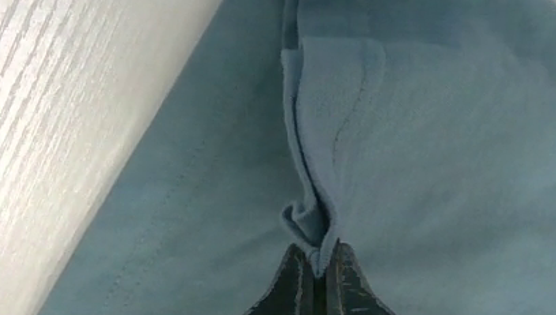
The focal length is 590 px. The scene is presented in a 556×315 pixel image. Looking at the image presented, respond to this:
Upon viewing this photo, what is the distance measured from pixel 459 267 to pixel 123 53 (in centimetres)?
14.2

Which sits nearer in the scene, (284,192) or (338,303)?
(338,303)

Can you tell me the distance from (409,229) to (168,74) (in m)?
0.100

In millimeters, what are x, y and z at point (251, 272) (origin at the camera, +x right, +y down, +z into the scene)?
(-9, 39, 203)

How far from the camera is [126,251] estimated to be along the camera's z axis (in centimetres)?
19.5

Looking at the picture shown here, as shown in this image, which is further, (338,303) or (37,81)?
(37,81)

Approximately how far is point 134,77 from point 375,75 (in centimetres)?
7.4

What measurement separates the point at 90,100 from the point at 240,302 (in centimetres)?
8.3

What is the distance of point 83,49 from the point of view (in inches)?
6.94

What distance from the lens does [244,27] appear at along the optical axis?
0.181 m

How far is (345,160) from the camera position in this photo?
196mm

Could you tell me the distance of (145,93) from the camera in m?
0.183

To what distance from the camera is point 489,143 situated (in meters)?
0.205

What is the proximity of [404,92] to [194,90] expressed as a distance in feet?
0.219

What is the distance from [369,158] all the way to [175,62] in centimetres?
7.0

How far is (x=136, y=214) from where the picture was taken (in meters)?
0.192

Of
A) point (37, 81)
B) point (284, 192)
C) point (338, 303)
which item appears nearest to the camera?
point (338, 303)

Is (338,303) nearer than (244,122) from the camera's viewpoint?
Yes

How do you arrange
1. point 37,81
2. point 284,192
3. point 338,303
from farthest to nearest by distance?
point 284,192 > point 37,81 > point 338,303

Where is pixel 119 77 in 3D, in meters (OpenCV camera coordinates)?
(-0.046, -0.024, 0.180)

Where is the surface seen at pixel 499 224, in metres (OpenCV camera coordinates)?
(0.085, 0.026, 0.219)

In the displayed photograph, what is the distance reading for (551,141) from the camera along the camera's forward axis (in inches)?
8.23

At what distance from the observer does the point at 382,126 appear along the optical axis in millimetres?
194
